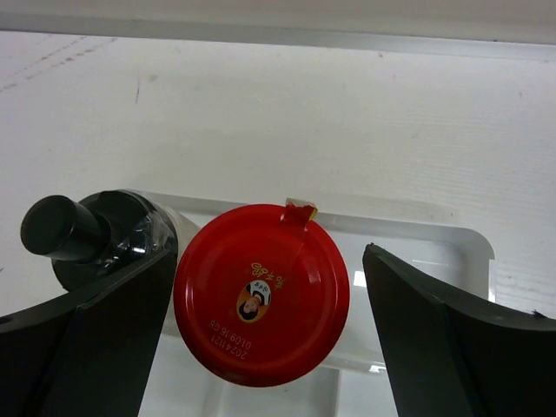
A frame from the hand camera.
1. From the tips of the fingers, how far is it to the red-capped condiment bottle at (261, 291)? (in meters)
0.029 m
